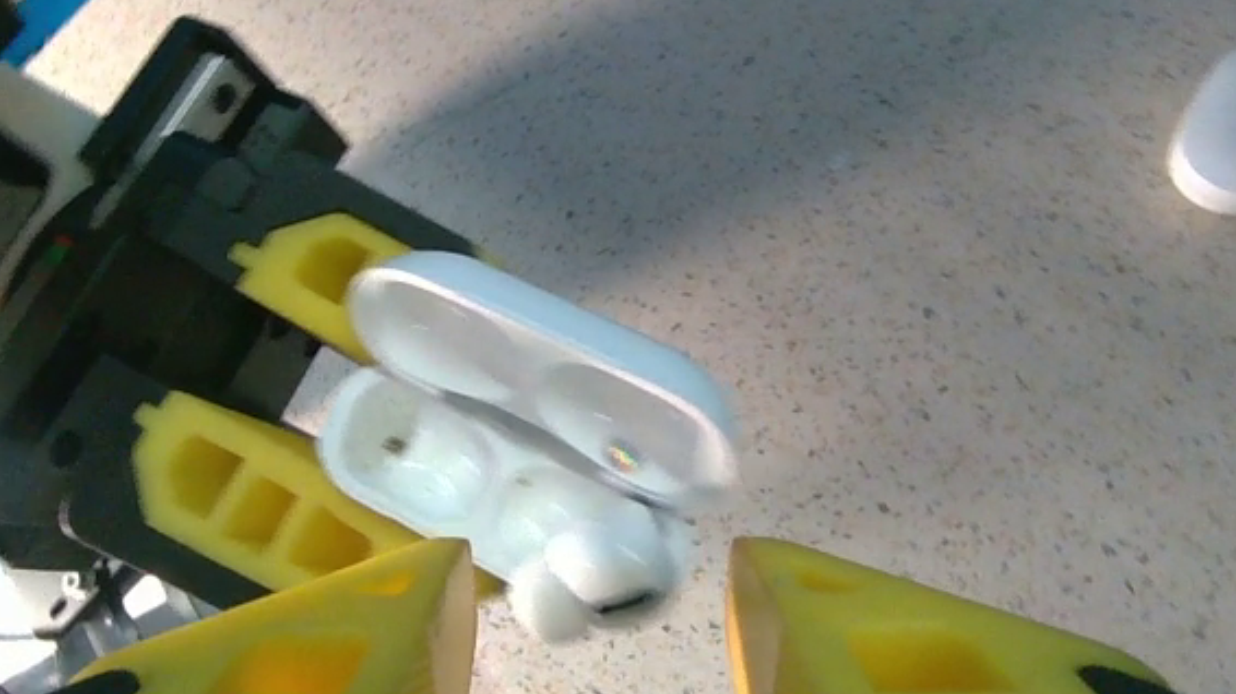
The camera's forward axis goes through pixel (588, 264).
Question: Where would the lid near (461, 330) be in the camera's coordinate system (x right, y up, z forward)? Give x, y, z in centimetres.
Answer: (-1.8, -1.0, 12.2)

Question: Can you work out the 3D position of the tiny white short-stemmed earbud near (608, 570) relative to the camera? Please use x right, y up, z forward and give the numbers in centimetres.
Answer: (0.3, -4.3, 11.9)

